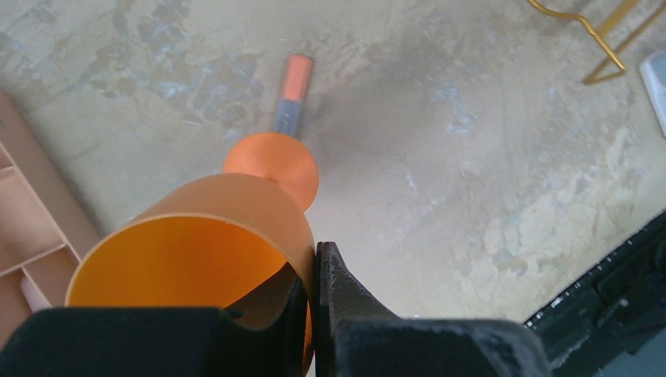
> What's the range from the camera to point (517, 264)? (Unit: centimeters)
40.1 cm
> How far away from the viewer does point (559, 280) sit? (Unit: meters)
0.410 m
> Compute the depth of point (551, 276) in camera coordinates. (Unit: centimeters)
40.8 cm
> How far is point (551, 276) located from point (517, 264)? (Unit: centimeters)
5.0 cm
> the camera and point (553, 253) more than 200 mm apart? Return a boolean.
true
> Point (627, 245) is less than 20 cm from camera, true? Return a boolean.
false
